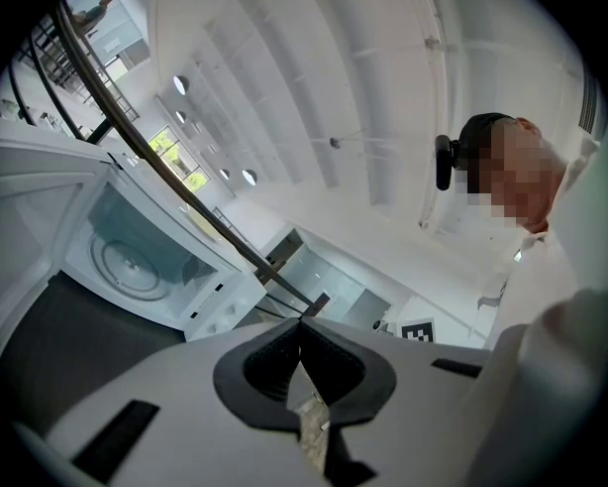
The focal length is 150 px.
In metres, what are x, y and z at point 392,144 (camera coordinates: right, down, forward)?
(1.489, -1.659, 2.041)

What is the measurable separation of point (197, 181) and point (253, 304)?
8111 millimetres

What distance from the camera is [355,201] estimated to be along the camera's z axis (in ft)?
12.273

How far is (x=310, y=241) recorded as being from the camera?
508.2cm

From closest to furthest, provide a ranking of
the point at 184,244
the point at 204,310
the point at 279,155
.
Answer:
the point at 184,244, the point at 204,310, the point at 279,155

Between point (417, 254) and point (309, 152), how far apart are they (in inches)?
135.05

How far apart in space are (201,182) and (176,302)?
8.045m

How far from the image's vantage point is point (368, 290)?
4.254 metres

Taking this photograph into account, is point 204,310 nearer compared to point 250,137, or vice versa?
point 204,310

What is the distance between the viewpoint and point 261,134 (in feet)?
12.845

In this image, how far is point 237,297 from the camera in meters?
0.346

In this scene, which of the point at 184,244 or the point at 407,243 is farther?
the point at 407,243

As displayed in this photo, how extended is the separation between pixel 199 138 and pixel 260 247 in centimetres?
527.8

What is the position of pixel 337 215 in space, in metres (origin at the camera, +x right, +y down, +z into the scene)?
(0.852, -0.713, 3.767)

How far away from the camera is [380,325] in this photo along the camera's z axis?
22.7 centimetres

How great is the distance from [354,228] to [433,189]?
180.7 cm

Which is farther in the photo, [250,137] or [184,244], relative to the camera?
[250,137]

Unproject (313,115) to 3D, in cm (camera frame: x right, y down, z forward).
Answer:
(21.4, -275.2, 265.2)

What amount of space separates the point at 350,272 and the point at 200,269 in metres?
4.630

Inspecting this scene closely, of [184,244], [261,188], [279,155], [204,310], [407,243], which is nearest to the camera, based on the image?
[184,244]

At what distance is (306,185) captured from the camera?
16.023 ft

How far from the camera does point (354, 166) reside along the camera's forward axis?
9.743ft

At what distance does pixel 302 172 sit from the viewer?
4.343 meters
